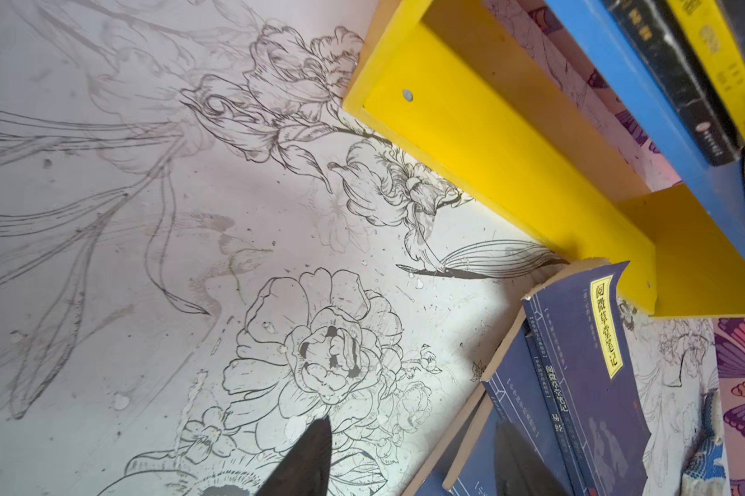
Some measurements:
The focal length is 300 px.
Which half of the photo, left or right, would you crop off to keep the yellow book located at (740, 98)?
left

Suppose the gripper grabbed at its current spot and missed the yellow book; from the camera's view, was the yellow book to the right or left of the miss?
right

